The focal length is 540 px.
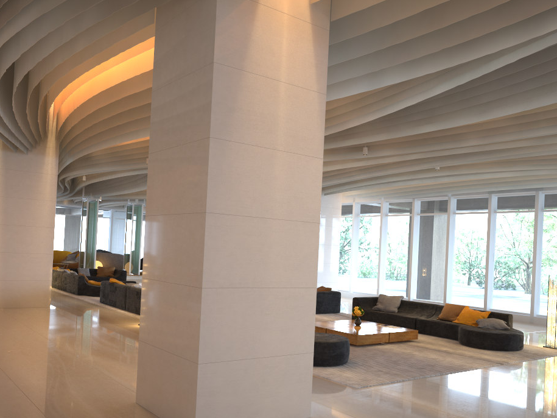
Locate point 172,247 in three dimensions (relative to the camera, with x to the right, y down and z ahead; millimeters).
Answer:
(-965, 349, 4938)

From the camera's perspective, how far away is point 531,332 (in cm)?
1217

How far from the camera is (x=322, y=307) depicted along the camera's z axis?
13.8 meters

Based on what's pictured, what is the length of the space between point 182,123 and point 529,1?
3.09 m

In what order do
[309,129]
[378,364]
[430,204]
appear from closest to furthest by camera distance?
1. [309,129]
2. [378,364]
3. [430,204]

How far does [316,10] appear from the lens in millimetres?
5281

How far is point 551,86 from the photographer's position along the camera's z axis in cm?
634

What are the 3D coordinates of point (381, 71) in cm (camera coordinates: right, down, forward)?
(117, -156, 622)

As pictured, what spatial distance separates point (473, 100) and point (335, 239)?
1125cm

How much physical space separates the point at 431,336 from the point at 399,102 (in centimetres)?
554

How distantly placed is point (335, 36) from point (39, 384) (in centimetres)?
488

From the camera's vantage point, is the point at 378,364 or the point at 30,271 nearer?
the point at 378,364

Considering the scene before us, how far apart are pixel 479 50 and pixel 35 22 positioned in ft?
14.6

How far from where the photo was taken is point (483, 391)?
6.39 m

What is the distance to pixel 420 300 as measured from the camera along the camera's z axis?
1705 centimetres

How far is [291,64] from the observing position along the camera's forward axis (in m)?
5.08

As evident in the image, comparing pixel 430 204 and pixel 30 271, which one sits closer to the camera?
pixel 30 271

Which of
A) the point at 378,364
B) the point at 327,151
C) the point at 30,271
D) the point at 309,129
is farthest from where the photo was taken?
the point at 30,271

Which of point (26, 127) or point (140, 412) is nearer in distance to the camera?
point (140, 412)

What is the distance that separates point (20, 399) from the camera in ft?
17.4

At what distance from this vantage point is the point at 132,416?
4.90 metres

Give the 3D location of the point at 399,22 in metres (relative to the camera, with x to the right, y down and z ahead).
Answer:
(1.18, -1.81, 5.36)

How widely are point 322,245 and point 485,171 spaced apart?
24.0ft
